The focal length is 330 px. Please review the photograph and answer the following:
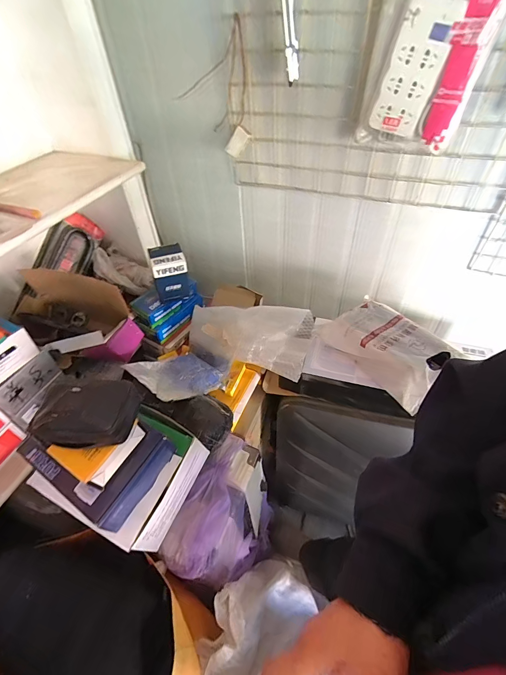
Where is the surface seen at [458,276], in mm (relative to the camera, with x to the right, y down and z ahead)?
(482, -143, 763)

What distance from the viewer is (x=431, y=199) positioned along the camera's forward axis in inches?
26.17

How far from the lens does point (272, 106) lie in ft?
2.21

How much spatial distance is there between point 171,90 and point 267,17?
262mm

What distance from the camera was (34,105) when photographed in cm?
71.7

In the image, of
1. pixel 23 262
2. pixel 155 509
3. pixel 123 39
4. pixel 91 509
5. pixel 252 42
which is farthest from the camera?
pixel 23 262

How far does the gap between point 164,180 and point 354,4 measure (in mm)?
561

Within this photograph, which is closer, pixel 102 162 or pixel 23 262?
pixel 102 162

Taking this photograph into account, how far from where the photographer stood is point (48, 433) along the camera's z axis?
17.50 inches

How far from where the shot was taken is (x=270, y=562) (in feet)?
2.86

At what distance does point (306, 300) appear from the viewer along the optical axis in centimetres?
102.4

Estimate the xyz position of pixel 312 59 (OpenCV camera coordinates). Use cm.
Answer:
(10.4, -48.6, 57.0)

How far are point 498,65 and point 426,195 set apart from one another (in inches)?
9.55

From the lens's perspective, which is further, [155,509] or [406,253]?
[406,253]

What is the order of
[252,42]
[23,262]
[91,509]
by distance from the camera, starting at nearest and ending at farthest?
[91,509] < [252,42] < [23,262]

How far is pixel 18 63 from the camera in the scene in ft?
2.15

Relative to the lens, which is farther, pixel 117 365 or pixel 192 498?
pixel 117 365

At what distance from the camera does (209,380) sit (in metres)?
0.75

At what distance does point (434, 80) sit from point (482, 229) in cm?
31.8

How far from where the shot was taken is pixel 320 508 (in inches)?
39.43

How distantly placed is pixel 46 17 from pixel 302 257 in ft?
2.32

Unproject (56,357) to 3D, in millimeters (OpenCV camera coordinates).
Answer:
(-438, 45, 725)

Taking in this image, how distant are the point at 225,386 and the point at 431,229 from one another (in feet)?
1.93
